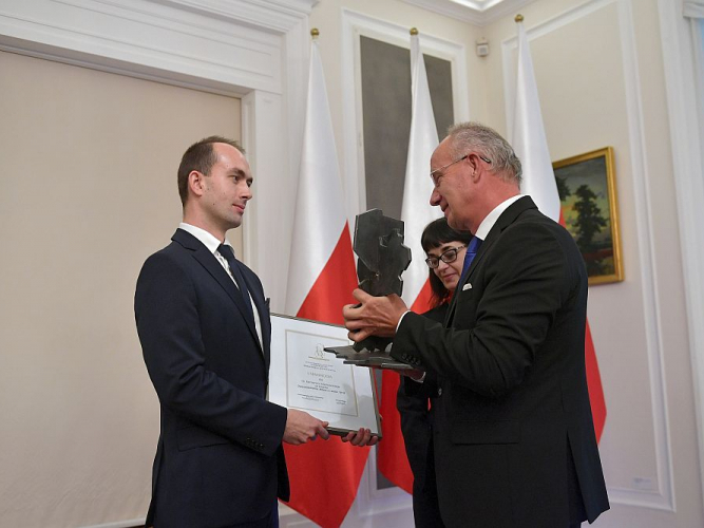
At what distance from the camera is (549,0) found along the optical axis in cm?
507

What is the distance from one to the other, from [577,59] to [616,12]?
370 mm

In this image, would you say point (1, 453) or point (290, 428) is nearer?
point (290, 428)

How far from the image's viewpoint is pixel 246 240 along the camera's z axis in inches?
163

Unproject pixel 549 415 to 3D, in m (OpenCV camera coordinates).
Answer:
(0.50, 0.38, 1.86)

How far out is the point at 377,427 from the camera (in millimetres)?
2733

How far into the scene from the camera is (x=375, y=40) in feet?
15.8

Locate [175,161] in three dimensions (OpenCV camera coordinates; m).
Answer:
(-0.96, -0.56, 4.00)

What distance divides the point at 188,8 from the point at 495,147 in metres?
2.51

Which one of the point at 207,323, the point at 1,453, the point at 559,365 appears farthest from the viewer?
the point at 1,453

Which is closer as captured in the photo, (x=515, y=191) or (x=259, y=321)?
(x=515, y=191)

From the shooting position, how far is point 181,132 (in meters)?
4.06

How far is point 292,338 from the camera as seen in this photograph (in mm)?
2677

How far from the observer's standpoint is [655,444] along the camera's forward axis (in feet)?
13.8

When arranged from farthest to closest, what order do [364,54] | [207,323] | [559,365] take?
[364,54] > [207,323] > [559,365]

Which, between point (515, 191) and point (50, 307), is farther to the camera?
point (50, 307)

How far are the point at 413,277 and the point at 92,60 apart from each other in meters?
2.03

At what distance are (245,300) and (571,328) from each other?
1.07m

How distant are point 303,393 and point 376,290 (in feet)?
2.44

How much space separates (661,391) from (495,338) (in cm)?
289

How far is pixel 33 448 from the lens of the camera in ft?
11.1

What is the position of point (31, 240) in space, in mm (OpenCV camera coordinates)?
(-1530, -113, 3503)

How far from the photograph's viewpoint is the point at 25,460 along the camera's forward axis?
11.0 ft
